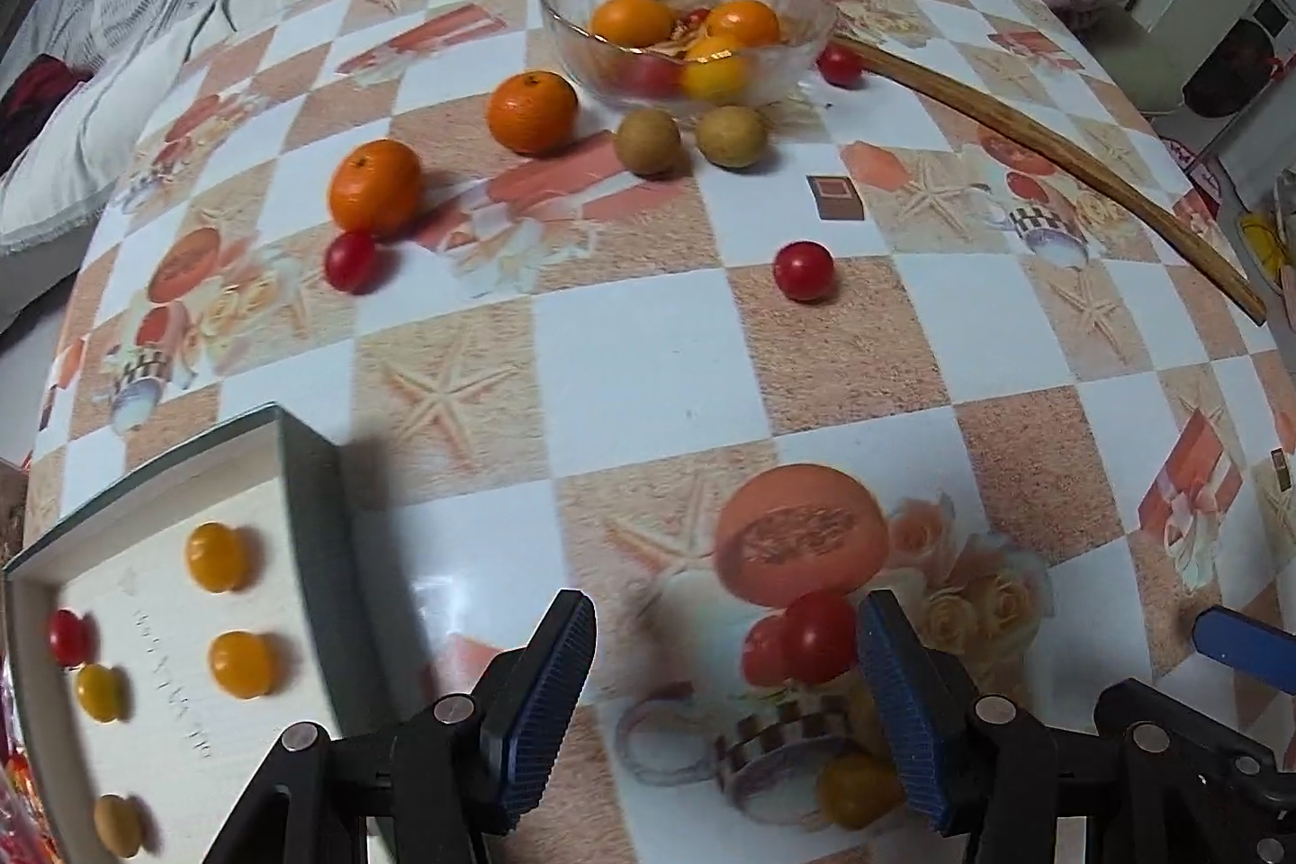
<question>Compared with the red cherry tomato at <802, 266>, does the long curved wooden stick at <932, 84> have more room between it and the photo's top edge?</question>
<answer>No</answer>
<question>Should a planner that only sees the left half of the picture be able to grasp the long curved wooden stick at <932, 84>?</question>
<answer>No</answer>
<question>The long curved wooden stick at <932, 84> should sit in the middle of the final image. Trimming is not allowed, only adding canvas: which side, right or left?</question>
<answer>Right</answer>
